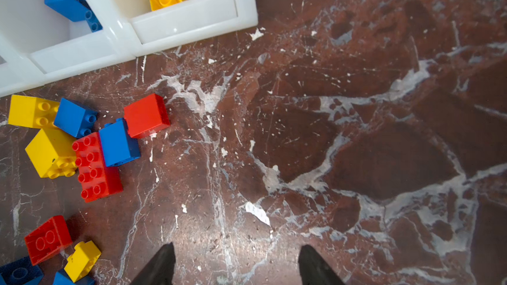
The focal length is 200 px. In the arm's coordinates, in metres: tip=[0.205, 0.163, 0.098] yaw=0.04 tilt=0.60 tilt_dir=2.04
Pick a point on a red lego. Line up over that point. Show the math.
Red lego: pixel (146, 118)
Spot straight below the gripper: (260, 205)
Error right in the picture ≈ -0.110 m
Error up in the picture ≈ 0.078 m
Picture right, in the arm's axes = (cos(yaw), sin(yaw)) = (cos(0.04), sin(0.04)) = (0.999, 0.040)
Picture up, in the arm's axes = (-sin(yaw), cos(yaw)) = (-0.040, 0.999)
Move = error right × picture right + error up × picture up = -0.110 × (0.999, 0.040) + 0.078 × (-0.040, 0.999) = (-0.113, 0.074) m
New position = tip + move = (0.205, 0.163) + (-0.113, 0.074) = (0.092, 0.237) m
Distance to move = √((-0.113)² + 0.074²) = 0.135 m
Lined up already (within 0.02 m)? 0.135 ≥ 0.02, so no
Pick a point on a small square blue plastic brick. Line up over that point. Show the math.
Small square blue plastic brick: pixel (121, 149)
Spot straight below the gripper: (260, 205)
Error right in the picture ≈ -0.139 m
Error up in the picture ≈ 0.050 m
Picture right, in the arm's axes = (cos(yaw), sin(yaw)) = (cos(0.04), sin(0.04)) = (0.999, 0.040)
Picture up, in the arm's axes = (-sin(yaw), cos(yaw)) = (-0.040, 0.999)
Move = error right × picture right + error up × picture up = -0.139 × (0.999, 0.040) + 0.050 × (-0.040, 0.999) = (-0.141, 0.044) m
New position = tip + move = (0.205, 0.163) + (-0.141, 0.044) = (0.064, 0.207) m
Distance to move = √((-0.141)² + 0.044²) = 0.148 m
Lined up already (within 0.02 m)? 0.148 ≥ 0.02, so no
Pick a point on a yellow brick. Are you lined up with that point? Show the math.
Yellow brick: pixel (51, 153)
Spot straight below the gripper: (260, 205)
Error right in the picture ≈ -0.212 m
Error up in the picture ≈ 0.047 m
Picture right, in the arm's axes = (cos(yaw), sin(yaw)) = (cos(0.04), sin(0.04)) = (0.999, 0.040)
Picture up, in the arm's axes = (-sin(yaw), cos(yaw)) = (-0.040, 0.999)
Move = error right × picture right + error up × picture up = -0.212 × (0.999, 0.040) + 0.047 × (-0.040, 0.999) = (-0.214, 0.038) m
New position = tip + move = (0.205, 0.163) + (-0.214, 0.038) = (-0.009, 0.201) m
Distance to move = √((-0.214)² + 0.038²) = 0.217 m
Lined up (within 0.02 m)? 0.217 ≥ 0.02, so no
